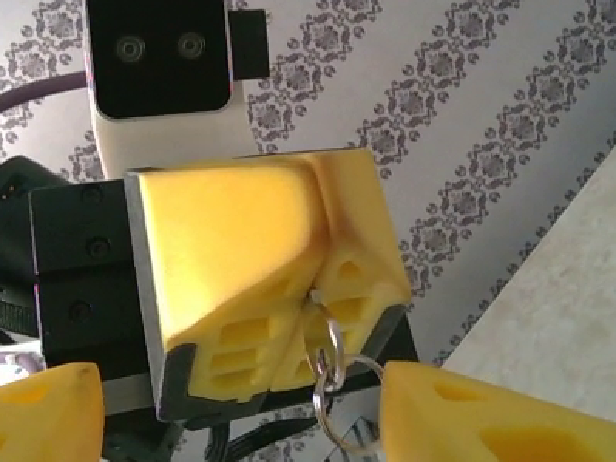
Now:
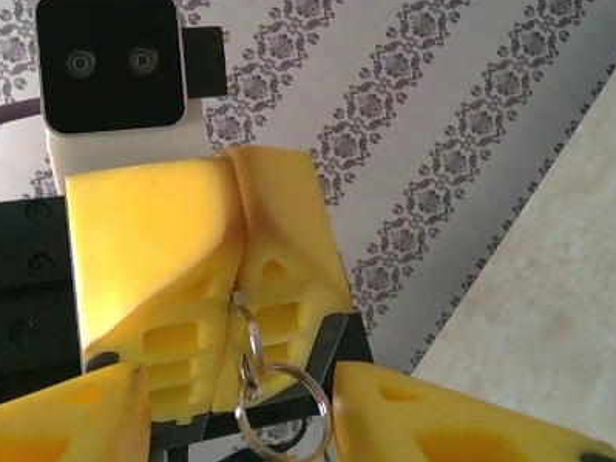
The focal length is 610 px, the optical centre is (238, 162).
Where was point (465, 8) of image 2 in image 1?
[514, 10]
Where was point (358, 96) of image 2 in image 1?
[400, 93]
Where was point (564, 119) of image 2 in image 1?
[607, 129]
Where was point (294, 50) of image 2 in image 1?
[339, 42]
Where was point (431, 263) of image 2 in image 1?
[462, 264]
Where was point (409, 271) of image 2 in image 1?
[439, 271]
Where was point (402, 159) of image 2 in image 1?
[439, 159]
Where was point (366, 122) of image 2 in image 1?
[406, 120]
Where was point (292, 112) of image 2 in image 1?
[333, 104]
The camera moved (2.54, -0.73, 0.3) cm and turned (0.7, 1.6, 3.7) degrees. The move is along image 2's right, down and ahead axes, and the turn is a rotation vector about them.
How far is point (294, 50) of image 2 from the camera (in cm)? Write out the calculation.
In image 1: (339, 42)
Lens distortion: small
With the camera's turn undone = (339, 42) rotated by (-0.7, -1.6, -3.7) degrees = (314, 45)
Disparity in x = 314 - 294 = 20 px
Pixels from centre = 314 - 238 = 76 px
Depth = (focal length × move right - pixels from centre × move ahead) / disparity = (610 × 2.54 - 76 × 0.3) / 20 = (1549.4 - 22.8) / 20 = 1526.6 / 20 = 76.3 cm
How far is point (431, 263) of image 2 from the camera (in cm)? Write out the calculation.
In image 1: (462, 264)
Lens distortion: small
With the camera's turn undone = (462, 264) rotated by (-0.7, -1.6, -3.7) degrees = (450, 257)
Disparity in x = 450 - 431 = 19 px
Pixels from centre = 450 - 238 = 212 px
Depth = (focal length × move right - pixels from centre × move ahead) / disparity = (610 × 2.54 - 212 × 0.3) / 19 = (1549.4 - 63.6) / 19 = 1485.8 / 19 = 78.2 cm
